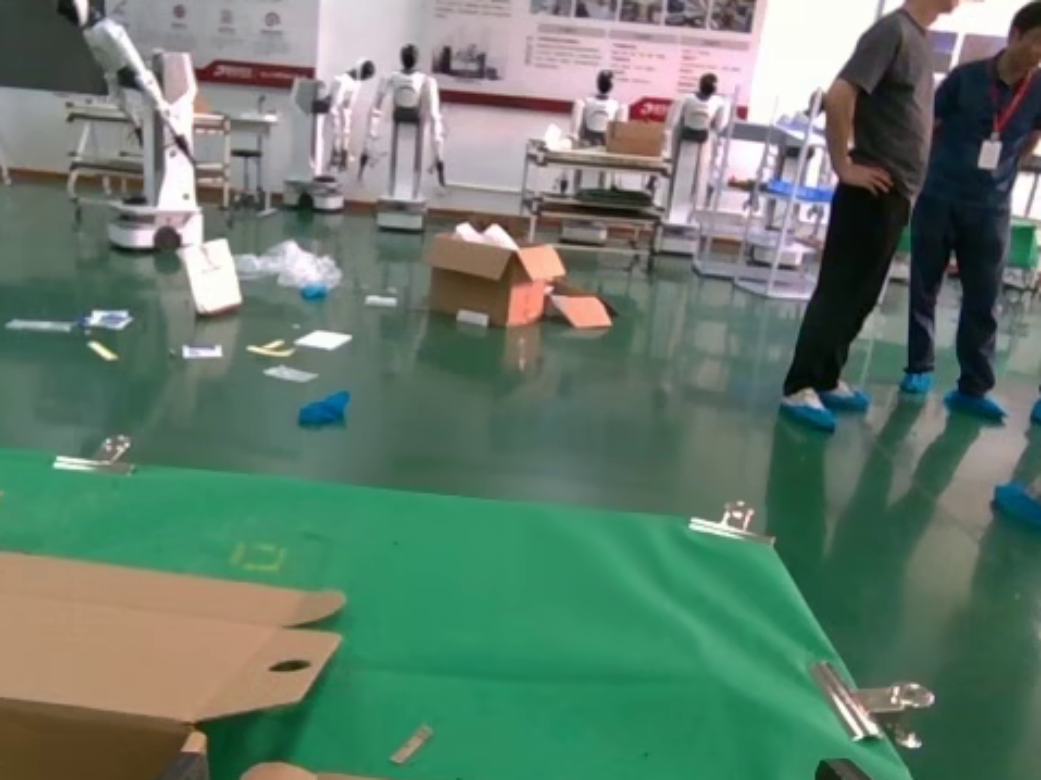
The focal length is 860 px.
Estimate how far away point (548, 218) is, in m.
6.37
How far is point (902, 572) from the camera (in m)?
2.31
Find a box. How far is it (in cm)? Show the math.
Position in the image: (496, 283)
Endpoints: (433, 275), (545, 288)
Apparent size = sqrt((545 - 433)**2 + (288 - 275)**2) = 113 px
Physical size ~ 58.9 cm
Distance = focal length * physical size / apparent size = 860 * 58.9 / 113 = 448.3 cm
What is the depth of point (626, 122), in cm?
591.2
